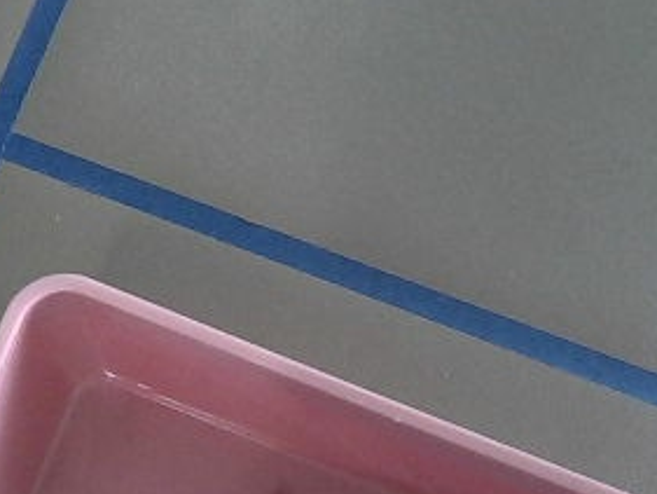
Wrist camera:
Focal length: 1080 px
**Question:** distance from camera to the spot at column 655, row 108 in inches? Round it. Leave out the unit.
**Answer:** 16

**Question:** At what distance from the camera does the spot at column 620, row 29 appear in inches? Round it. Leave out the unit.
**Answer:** 16

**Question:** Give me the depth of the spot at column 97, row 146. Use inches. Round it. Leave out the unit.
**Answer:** 14

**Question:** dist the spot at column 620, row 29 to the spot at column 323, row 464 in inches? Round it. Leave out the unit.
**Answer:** 7

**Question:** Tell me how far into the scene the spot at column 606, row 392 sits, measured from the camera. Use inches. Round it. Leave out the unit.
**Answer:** 15

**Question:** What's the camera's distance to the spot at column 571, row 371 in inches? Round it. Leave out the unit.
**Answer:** 15

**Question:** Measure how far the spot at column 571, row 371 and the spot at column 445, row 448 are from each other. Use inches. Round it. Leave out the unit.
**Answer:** 5

